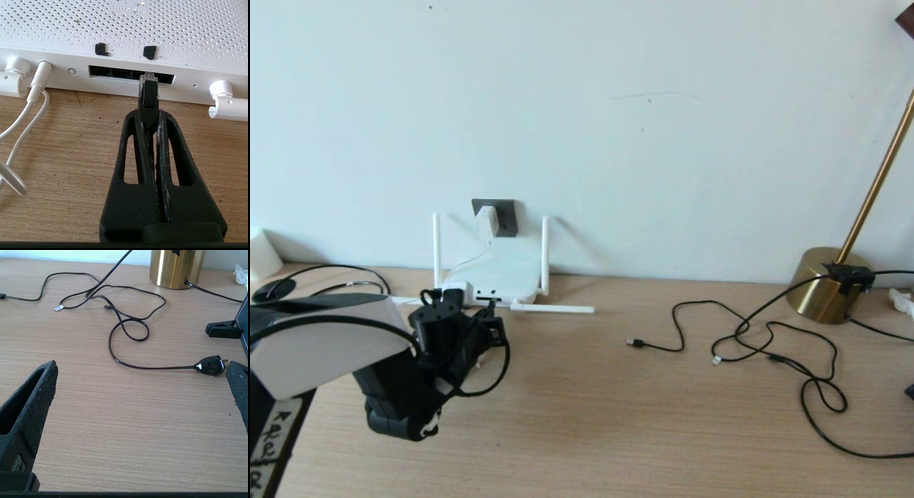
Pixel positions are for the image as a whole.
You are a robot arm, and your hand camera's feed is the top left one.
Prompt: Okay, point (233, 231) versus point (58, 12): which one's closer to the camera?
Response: point (233, 231)

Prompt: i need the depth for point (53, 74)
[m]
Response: 0.148

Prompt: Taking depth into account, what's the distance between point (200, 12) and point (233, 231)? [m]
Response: 0.147

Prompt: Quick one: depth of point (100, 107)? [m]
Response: 0.157

